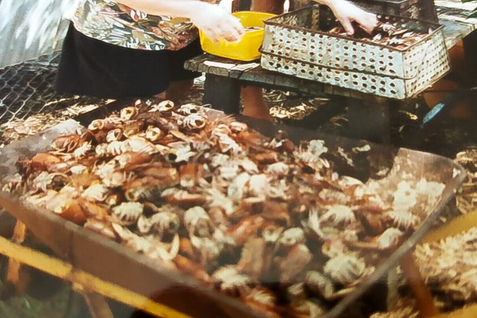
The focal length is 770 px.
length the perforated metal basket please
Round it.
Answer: 0.5 m
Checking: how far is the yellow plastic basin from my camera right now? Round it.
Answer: 2.2 m
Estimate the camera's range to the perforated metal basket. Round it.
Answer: 2.1 m
